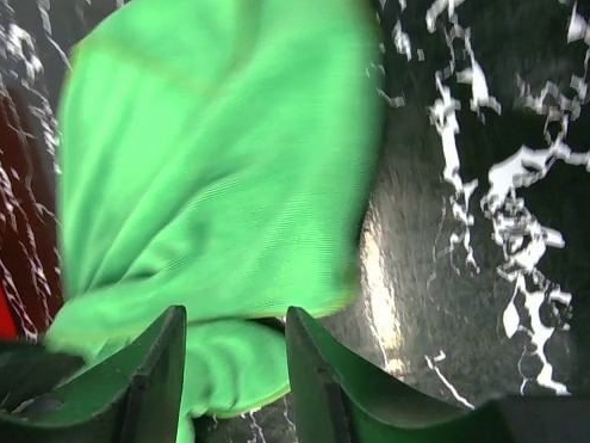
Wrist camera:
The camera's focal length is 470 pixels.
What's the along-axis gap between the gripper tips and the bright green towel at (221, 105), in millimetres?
Roughly 149 mm.
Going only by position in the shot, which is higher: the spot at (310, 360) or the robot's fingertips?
The robot's fingertips are higher in the shot.
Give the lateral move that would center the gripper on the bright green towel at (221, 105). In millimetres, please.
Probably 9 mm left.
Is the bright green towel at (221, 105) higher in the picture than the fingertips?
Yes.
